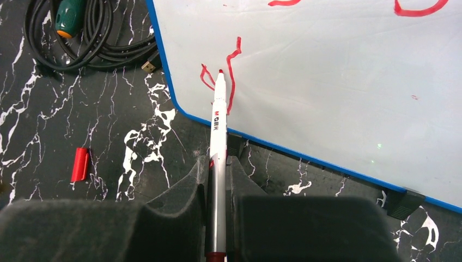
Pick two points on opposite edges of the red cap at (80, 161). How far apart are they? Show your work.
Physical size ≈ 4.0 cm
Edge pixels: (78, 180), (83, 148)
Size in pixels = √((83 - 78)² + (180 - 148)²) = 32 px
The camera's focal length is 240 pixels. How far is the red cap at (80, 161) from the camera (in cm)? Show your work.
Depth = focal length × physical size / size in pixels = 240 × 4.0 / 32 = 30.0 cm
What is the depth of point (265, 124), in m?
0.203
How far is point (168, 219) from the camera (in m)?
0.043
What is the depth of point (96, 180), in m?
0.287
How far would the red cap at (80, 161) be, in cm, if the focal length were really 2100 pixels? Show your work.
Depth = focal length × physical size / size in pixels = 2100 × 4.0 / 32 = 262.5 cm
